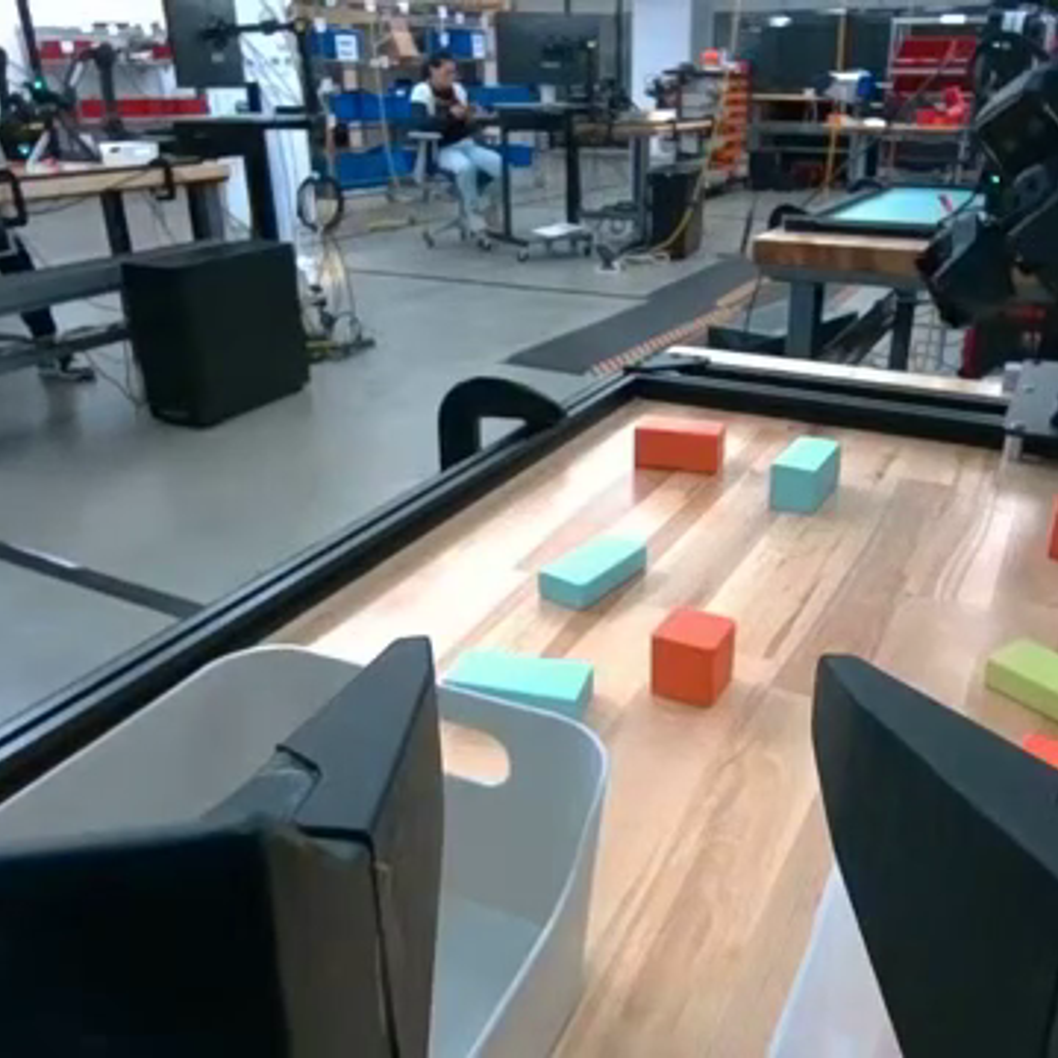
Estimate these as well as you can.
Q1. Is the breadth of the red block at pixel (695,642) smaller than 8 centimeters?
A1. yes

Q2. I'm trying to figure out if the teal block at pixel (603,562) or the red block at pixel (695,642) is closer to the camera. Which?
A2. the red block

